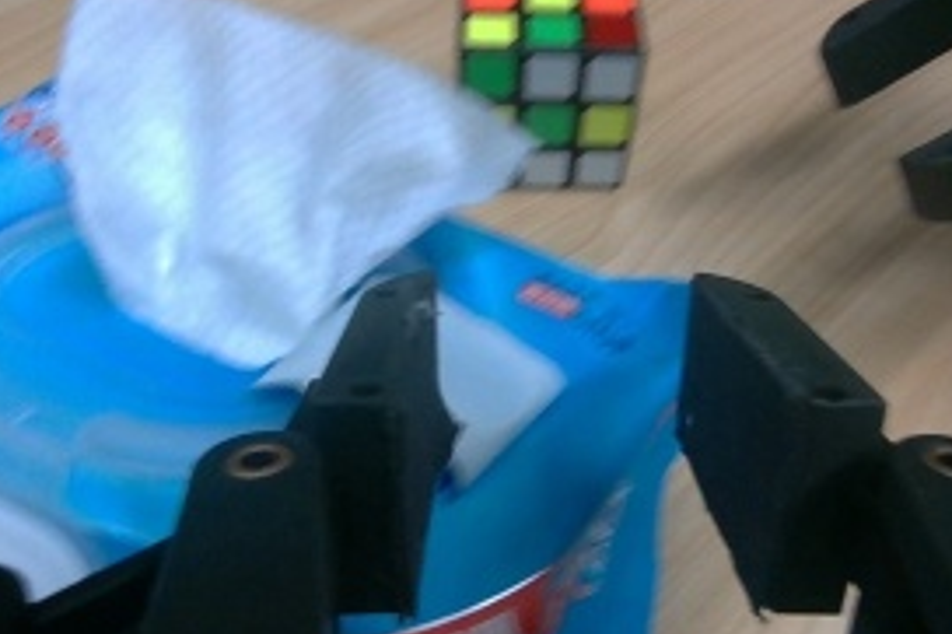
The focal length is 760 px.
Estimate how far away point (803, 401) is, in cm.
7.3
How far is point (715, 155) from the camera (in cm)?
27.7
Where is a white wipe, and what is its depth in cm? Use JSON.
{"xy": [243, 155], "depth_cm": 19.9}
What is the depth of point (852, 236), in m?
0.25
